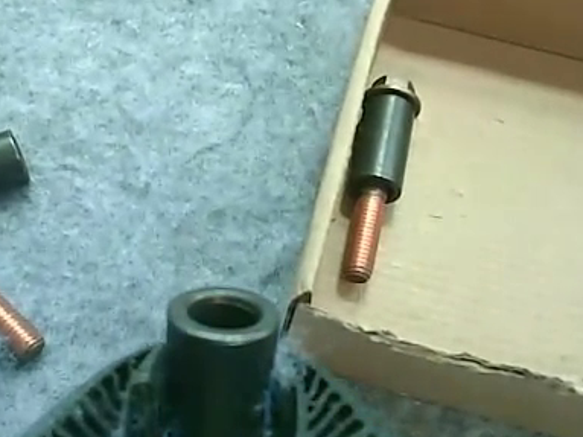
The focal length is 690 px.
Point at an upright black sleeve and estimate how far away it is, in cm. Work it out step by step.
Pixel: (218, 395)
Endpoints: (156, 394), (265, 408)
Apparent span = sqrt((265 - 156)**2 + (408 - 394)**2) = 110 px
True span ~ 1.9 cm
Distance from the camera = focal length * true span / apparent span = 690 * 1.9 / 110 = 11.9 cm
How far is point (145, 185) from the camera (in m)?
0.23
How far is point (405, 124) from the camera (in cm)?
23.3
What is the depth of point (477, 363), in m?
0.17
